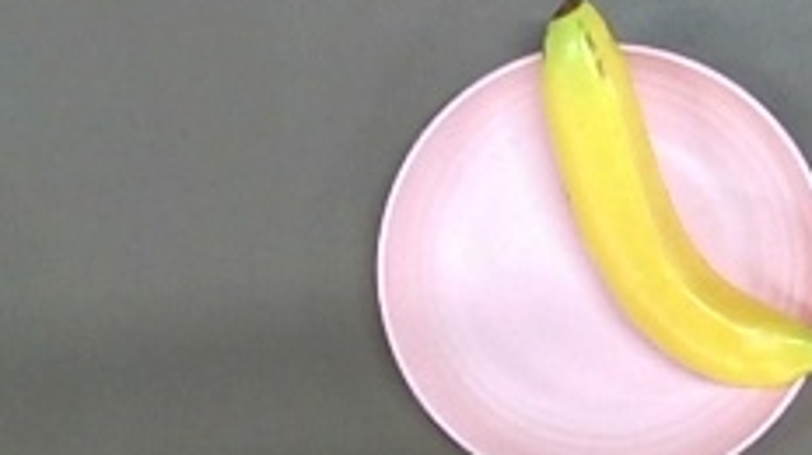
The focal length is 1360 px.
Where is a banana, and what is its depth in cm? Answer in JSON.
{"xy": [659, 229], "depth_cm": 57.2}
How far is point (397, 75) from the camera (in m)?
0.60
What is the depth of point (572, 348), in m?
0.61
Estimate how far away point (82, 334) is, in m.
0.61
